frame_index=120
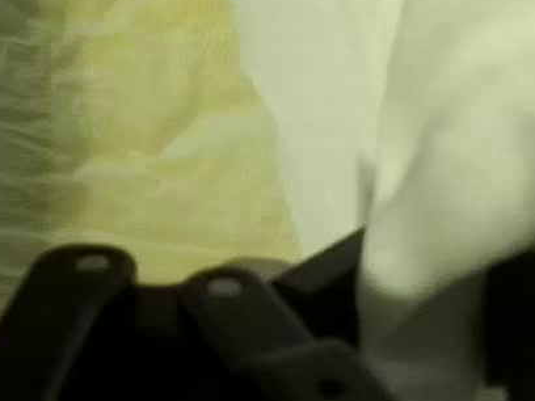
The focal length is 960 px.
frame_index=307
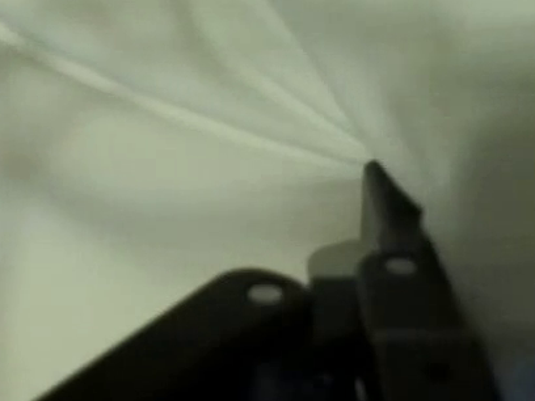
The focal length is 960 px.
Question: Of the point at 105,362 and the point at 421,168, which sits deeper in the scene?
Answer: the point at 421,168

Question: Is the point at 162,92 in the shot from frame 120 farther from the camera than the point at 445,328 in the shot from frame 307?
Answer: yes

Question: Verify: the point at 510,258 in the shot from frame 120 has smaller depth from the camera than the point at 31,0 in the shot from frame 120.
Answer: yes

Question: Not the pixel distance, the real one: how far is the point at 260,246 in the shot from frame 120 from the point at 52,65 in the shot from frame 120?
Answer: 0.343 m

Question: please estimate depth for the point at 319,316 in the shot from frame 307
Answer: 0.127 m

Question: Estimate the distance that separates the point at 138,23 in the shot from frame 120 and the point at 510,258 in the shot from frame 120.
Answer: 0.932 m

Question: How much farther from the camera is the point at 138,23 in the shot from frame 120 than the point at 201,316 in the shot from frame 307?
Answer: 0.909 m

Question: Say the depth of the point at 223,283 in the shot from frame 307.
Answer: 0.125 m

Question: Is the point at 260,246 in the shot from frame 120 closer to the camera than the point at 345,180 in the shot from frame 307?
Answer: no

